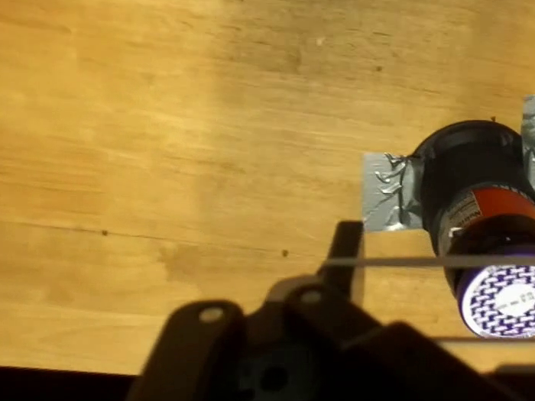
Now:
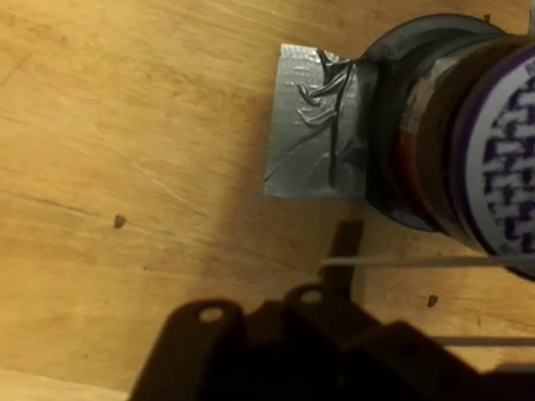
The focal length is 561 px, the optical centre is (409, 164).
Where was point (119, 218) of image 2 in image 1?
[285, 251]
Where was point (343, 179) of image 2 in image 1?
[408, 220]
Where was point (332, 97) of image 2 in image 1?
[397, 177]
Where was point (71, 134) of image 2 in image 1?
[253, 215]
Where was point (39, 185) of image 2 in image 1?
[241, 241]
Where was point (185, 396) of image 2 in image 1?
on the gripper
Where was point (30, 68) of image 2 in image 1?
[225, 186]
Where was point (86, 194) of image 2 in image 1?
[266, 243]
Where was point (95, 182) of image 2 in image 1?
[270, 236]
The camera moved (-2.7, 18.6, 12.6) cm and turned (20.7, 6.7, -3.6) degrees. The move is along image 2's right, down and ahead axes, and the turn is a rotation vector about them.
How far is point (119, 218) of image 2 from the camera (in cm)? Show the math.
Match in image 1: (285, 251)
Lens distortion: small
With the camera's turn undone = (285, 251) rotated by (-20.7, -6.7, 3.6) degrees = (178, 477)
Disparity in y = 477 - 218 = 259 px
Pixels from centre = 477 - 164 = 313 px
Depth = (focal length * move down - pixels from centre * move ahead) / disparity = (561 * 18.6 - 313 * 12.6) / 259 = (10434.6 - 3943.8) / 259 = 6490.8 / 259 = 25.1 cm
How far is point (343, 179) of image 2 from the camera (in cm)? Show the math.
Match in image 1: (408, 220)
Lens distortion: small
With the camera's turn undone = (408, 220) rotated by (-20.7, -6.7, 3.6) degrees = (327, 442)
Disparity in y = 442 - 179 = 263 px
Pixels from centre = 442 - 164 = 278 px
Depth = (focal length * move down - pixels from centre * move ahead) / disparity = (561 * 18.6 - 278 * 12.6) / 263 = (10434.6 - 3502.8) / 263 = 6931.8 / 263 = 26.4 cm
